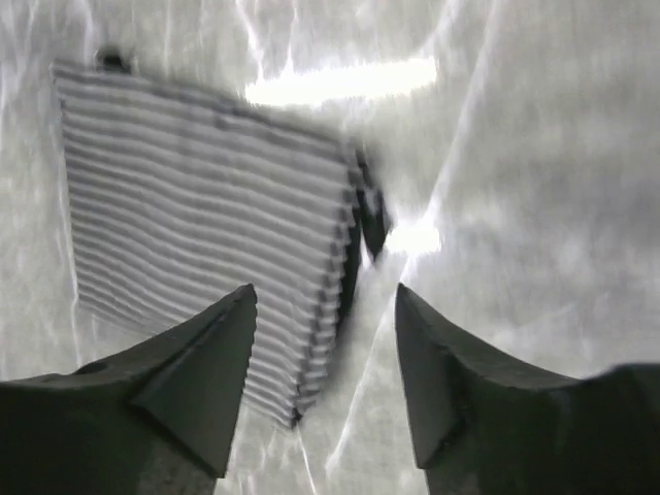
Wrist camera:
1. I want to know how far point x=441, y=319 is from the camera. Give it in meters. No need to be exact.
0.11
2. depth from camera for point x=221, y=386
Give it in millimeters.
107
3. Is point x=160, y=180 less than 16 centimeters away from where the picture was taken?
No.
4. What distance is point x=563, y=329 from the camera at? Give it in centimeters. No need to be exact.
20
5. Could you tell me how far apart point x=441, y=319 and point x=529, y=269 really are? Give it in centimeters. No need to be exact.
11
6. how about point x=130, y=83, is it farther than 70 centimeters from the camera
No.
